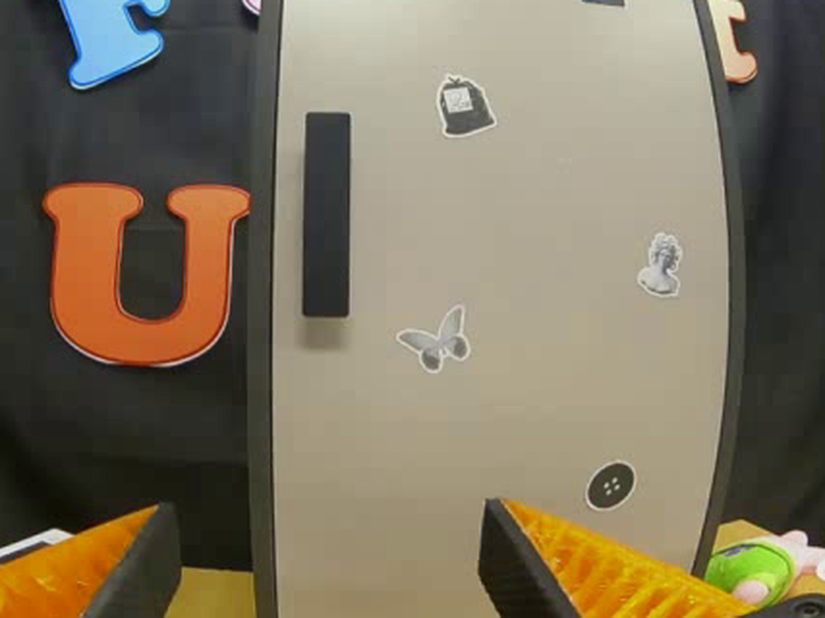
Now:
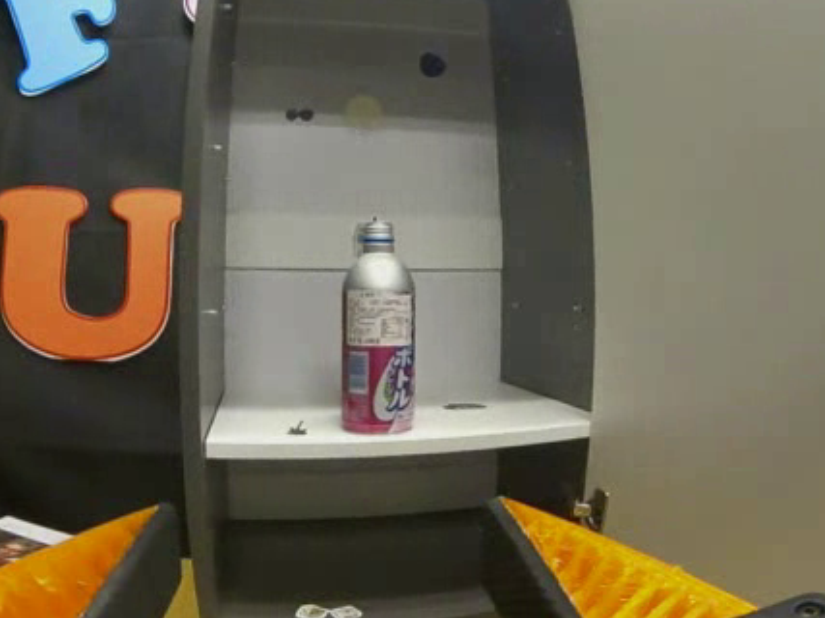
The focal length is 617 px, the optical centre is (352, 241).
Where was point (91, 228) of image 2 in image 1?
[147, 227]
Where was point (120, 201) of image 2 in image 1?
[178, 198]
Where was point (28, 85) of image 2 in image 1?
[79, 79]
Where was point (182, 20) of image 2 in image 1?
[241, 9]
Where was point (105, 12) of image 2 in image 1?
[159, 2]
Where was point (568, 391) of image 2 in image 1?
hidden
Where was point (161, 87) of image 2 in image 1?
[219, 79]
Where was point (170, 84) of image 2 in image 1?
[230, 75]
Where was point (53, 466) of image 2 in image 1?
[106, 476]
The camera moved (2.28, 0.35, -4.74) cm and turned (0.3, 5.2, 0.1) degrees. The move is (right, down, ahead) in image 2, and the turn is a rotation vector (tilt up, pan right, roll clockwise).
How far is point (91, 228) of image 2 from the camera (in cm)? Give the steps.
Same point in image 1: (147, 227)
Lens distortion: too large to triangulate
Depth: about 86.0 cm
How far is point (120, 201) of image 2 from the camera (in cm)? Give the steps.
Same point in image 1: (178, 198)
Lens distortion: too large to triangulate
Depth: about 87.7 cm
